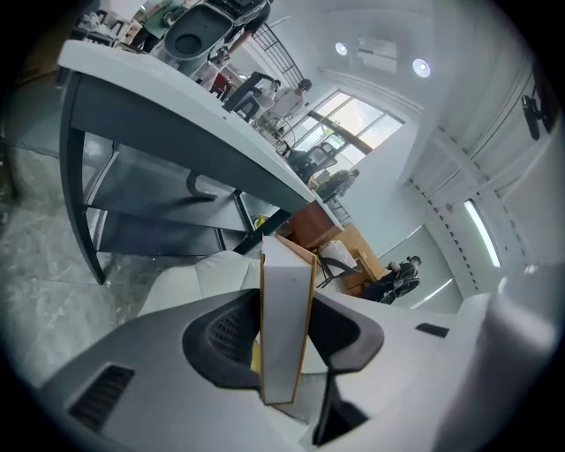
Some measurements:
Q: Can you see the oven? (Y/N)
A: N
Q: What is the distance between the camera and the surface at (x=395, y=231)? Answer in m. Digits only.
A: 3.09
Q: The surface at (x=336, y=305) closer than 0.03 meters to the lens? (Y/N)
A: N
